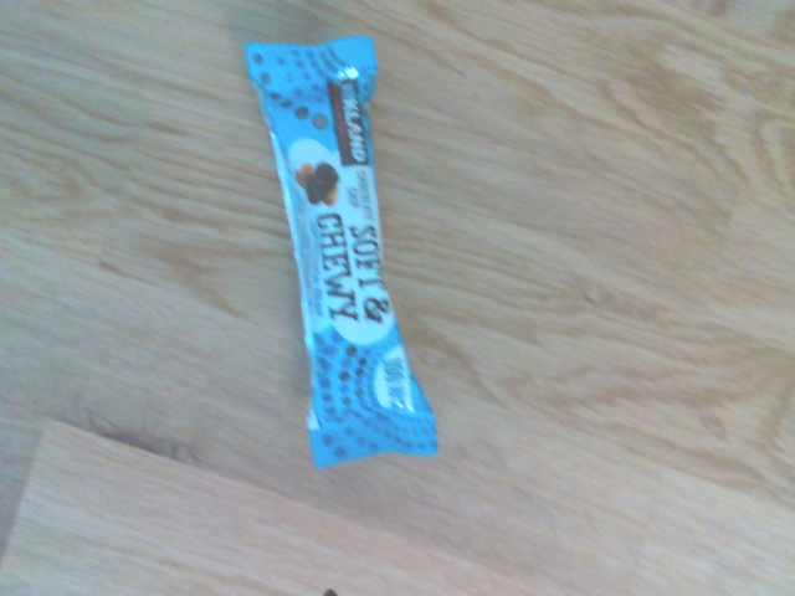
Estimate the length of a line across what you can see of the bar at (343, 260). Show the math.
Physical size ~ 13.2 cm
Endpoints: (309, 46), (375, 452)
Apparent size = sqrt((375 - 309)**2 + (452 - 46)**2) = 411 px
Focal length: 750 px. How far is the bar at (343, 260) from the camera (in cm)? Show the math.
Depth = focal length * physical size / apparent size = 750 * 13.2 / 411 = 24.1 cm
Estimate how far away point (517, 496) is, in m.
0.260
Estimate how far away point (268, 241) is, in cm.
25.6
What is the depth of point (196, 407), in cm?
25.2
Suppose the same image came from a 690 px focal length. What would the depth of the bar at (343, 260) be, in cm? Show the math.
Depth = focal length * physical size / apparent size = 690 * 13.2 / 411 = 22.2 cm
